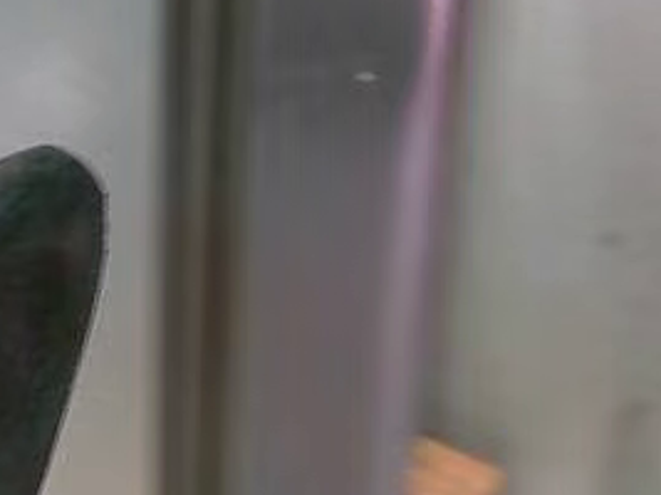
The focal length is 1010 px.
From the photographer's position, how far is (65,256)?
0.092m

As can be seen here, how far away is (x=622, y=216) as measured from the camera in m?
0.942

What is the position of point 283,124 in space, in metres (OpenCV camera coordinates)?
(-0.007, -0.018, 0.144)

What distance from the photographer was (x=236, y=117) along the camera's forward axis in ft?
0.466

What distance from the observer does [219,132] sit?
14.3cm

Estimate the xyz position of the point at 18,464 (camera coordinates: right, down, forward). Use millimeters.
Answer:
(-25, 17, 81)

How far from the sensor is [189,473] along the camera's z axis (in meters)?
0.165

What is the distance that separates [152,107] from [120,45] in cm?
1.0

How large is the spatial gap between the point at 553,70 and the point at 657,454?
410 millimetres

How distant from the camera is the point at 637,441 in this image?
103.6 centimetres

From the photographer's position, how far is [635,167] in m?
0.919

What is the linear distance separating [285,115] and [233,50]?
12 mm

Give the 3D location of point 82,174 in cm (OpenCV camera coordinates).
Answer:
(-2.4, -0.7, 9.7)

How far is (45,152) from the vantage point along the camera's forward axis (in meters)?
0.095

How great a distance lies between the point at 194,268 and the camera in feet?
0.493
